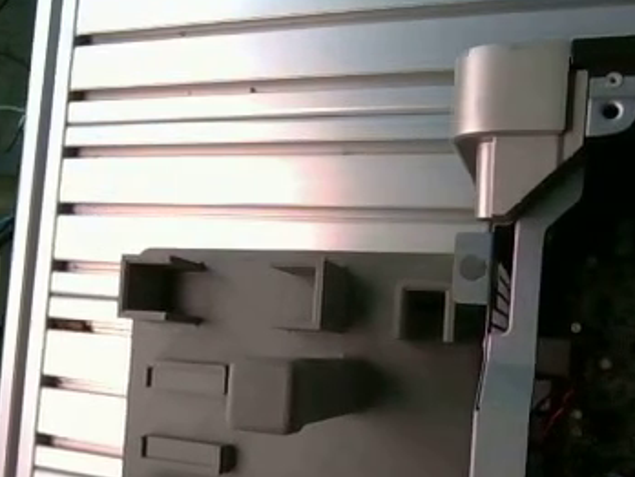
**Which of the two, point (513,342) or point (166,33), is further from the camera?**
point (166,33)

**Compute the depth of point (323,450) in camera coordinates. Use inches. Leave out the unit.**
14.7

**How far is point (124,26) from where the picture was taken, in inches? Leave out the unit.**
18.3

**For point (280,368) and point (179,128), whose distance to the camera is larger?**
point (179,128)

**Give the 3D distance separating point (166,33) and point (513,342). Use inches. Leave out the unit.**
12.4

**Work out how far point (216,19) is from the camera's viewpoint. Use inches. Leave out the unit.**
17.6

